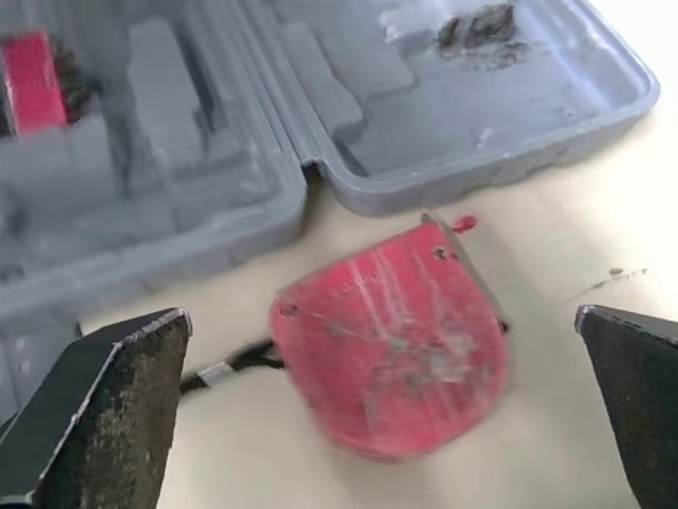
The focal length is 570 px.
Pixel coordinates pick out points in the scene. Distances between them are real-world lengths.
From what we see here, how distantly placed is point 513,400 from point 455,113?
10.8cm

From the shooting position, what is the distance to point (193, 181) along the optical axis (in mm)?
192

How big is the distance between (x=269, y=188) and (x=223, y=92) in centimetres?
4.5

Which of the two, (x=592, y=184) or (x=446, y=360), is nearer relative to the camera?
(x=446, y=360)

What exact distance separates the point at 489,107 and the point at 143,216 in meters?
0.13

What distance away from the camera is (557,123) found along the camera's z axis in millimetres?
214

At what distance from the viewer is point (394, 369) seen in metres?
0.15

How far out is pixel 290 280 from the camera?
7.19 inches

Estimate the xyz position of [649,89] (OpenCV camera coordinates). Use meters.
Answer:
(0.112, -0.059, 0.209)

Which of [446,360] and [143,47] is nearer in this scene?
[446,360]

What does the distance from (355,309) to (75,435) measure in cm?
11.1

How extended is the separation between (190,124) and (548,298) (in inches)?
5.24

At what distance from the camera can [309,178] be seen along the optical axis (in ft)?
0.65

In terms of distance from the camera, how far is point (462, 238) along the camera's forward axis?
0.639 feet

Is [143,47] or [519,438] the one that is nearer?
[519,438]

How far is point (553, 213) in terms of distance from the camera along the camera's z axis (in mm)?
207

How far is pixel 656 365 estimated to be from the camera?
77 mm

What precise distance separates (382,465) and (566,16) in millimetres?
187

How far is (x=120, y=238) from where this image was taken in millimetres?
184

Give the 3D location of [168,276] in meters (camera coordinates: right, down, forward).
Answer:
(-0.051, 0.007, 0.168)

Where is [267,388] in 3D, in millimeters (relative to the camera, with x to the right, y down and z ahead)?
(-21, 40, 168)
